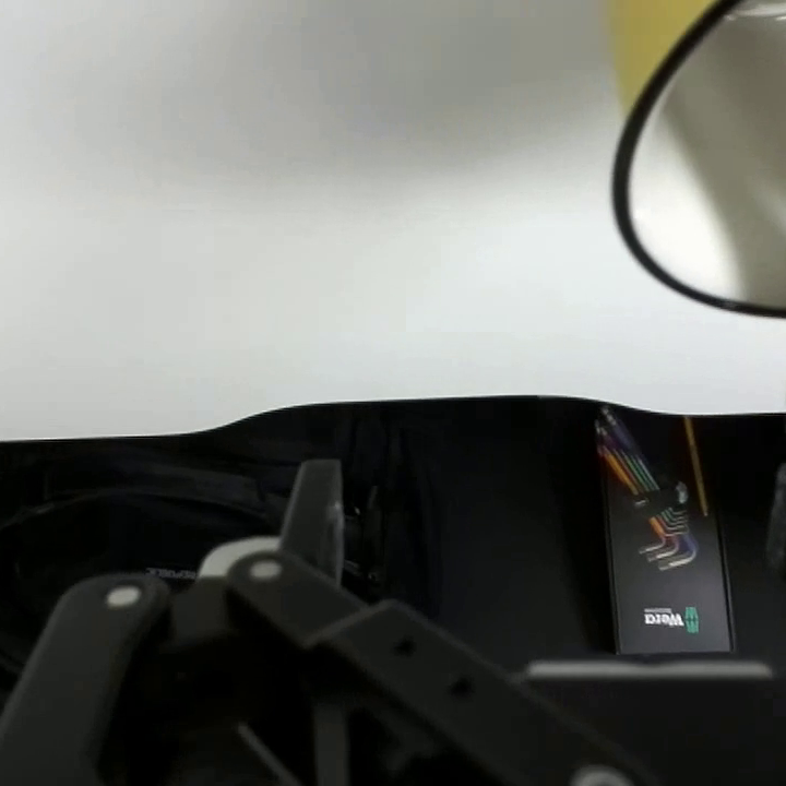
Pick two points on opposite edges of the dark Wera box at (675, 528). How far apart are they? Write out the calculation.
Real size ≈ 9.2 cm
Endpoints: (607, 535), (717, 524)
Apparent size = √((717 - 607)² + (535 - 524)²) = 111 px
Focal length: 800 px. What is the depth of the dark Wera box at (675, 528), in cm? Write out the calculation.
Depth = focal length × real size / apparent size = 800 × 9.2 / 111 = 66.3 cm
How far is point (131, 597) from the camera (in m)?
0.106
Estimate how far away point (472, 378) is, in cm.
36.9
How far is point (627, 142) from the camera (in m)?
0.119
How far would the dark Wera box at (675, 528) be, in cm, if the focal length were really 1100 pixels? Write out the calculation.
Depth = focal length × real size / apparent size = 1100 × 9.2 / 111 = 91.2 cm
